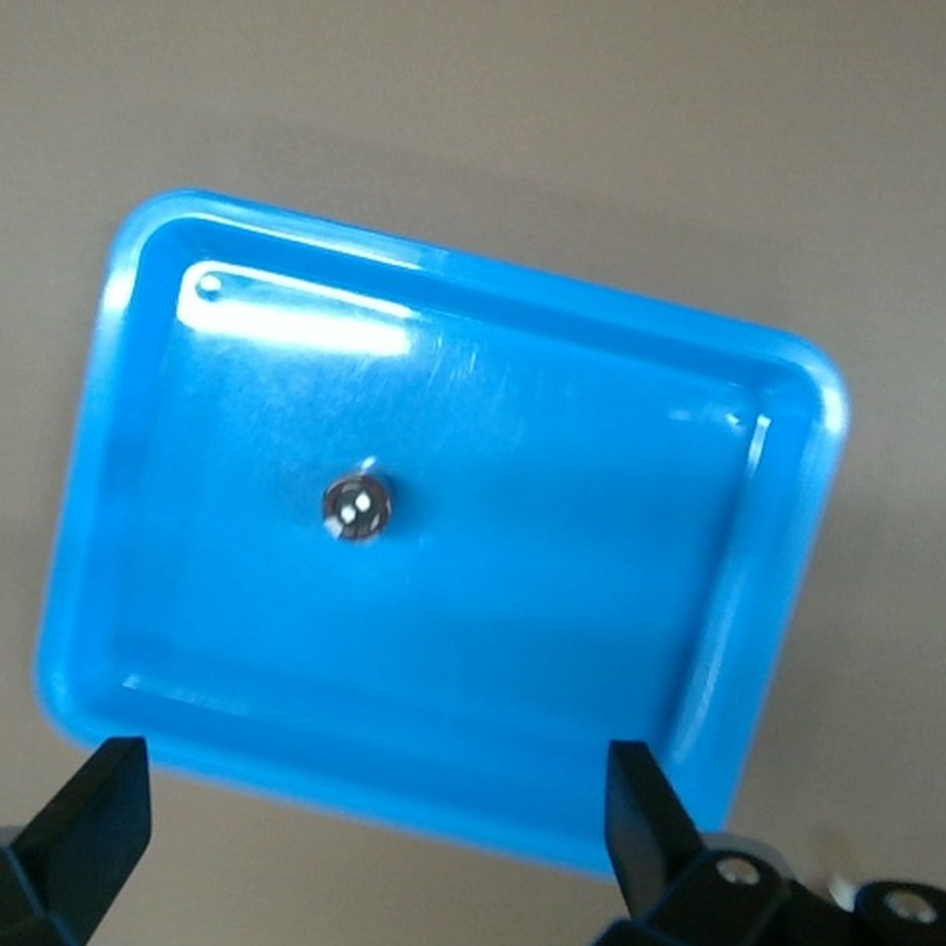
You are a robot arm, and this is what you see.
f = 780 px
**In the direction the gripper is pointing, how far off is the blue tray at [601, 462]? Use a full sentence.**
Along the tool axis, the blue tray at [601, 462] sits beyond the tool tip by 21.5 cm.

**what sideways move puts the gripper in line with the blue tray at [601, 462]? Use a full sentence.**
Measured sideways from the fingers, the position of the blue tray at [601, 462] is 9.4 cm right.

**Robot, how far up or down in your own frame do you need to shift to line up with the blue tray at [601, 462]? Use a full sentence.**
In the end effector frame, the vertical misalignment between the approach axis and the blue tray at [601, 462] is 5.7 cm up.

